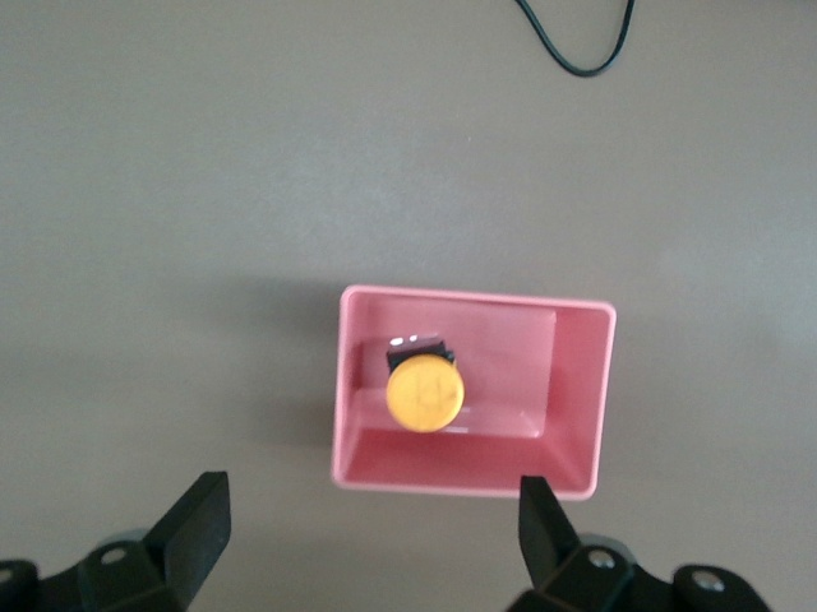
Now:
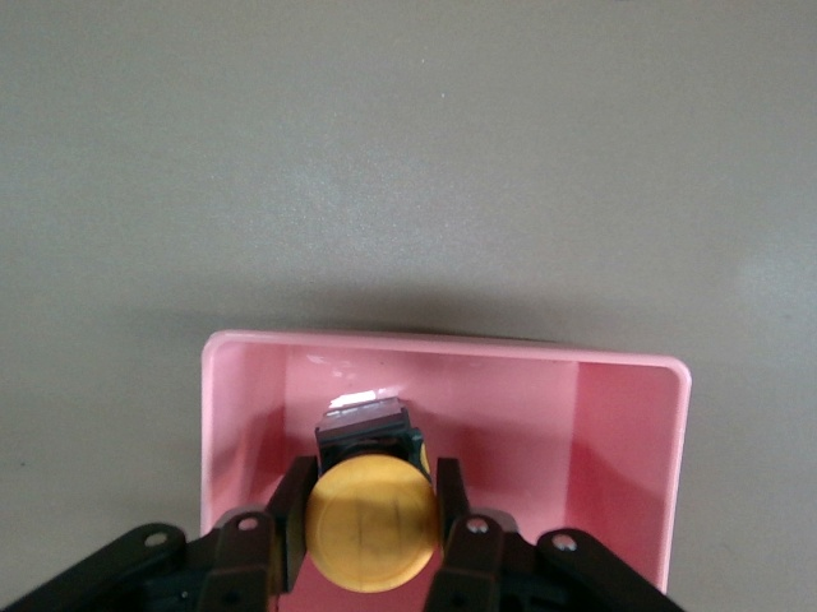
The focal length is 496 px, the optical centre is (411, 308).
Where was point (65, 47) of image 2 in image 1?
[222, 103]
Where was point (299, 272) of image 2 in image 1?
[373, 253]
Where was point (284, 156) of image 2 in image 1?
[364, 177]
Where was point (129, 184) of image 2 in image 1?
[261, 194]
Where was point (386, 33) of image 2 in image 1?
[433, 97]
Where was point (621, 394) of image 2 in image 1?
[580, 331]
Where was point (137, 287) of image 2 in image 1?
[265, 263]
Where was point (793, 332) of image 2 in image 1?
[695, 297]
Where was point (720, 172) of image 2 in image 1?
[649, 191]
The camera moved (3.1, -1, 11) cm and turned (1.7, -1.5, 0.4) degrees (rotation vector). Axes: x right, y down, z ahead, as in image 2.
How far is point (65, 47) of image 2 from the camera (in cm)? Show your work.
In image 1: (222, 103)
Lens distortion: small
Without the rotation = (222, 103) rotated by (-1.7, 1.5, -0.4) degrees = (237, 123)
Shift in x = 237 - 65 = 172 px
Pixels from centre = 237 - 411 = -174 px
Depth = (focal length * move right - pixels from centre * move ahead) / shift = (496 * 3.1 - (-174) * 11) / 172 = (1537.6 - (-1914)) / 172 = 3451.6 / 172 = 20.1 cm
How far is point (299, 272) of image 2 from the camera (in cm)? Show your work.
In image 1: (373, 253)
Lens distortion: small
Without the rotation = (373, 253) rotated by (-1.7, 1.5, -0.4) degrees = (386, 268)
Shift in x = 386 - 299 = 87 px
Pixels from centre = 386 - 411 = -25 px
Depth = (focal length * move right - pixels from centre * move ahead) / shift = (496 * 3.1 - (-25) * 11) / 87 = (1537.6 - (-275)) / 87 = 1812.6 / 87 = 20.8 cm
